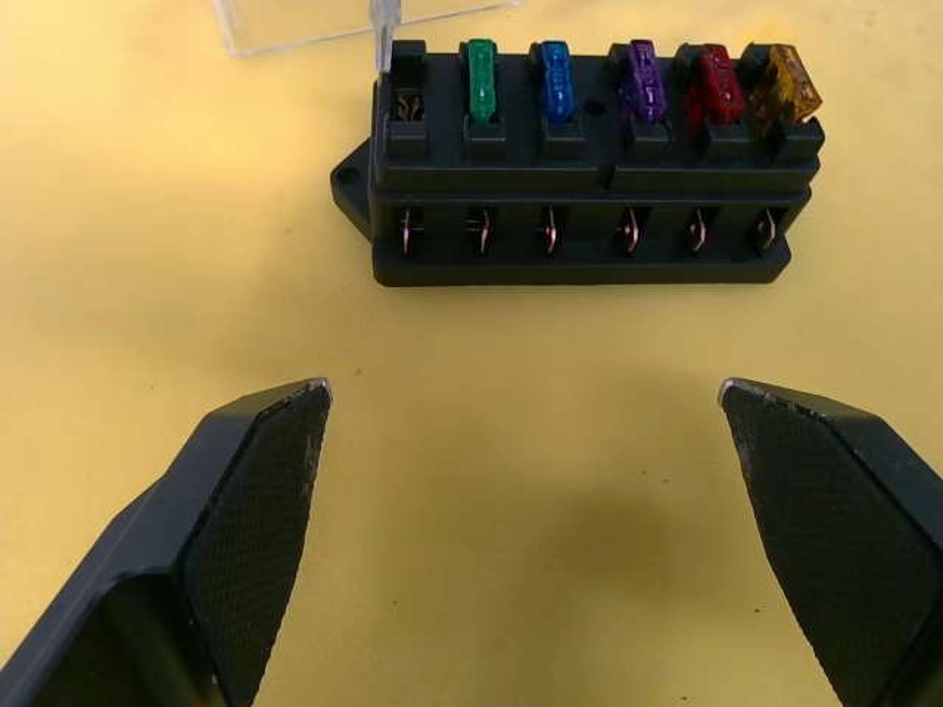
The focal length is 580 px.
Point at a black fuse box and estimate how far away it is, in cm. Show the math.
Location: (600, 198)
Endpoints: (342, 163), (818, 163)
Size in the image = 818 - 342 = 476 px
Actual size ≈ 10.4 cm
Distance = focal length × actual size / size in the image = 580 × 10.4 / 476 = 12.7 cm
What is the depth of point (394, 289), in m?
0.133
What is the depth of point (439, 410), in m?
0.118
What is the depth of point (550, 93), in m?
0.115
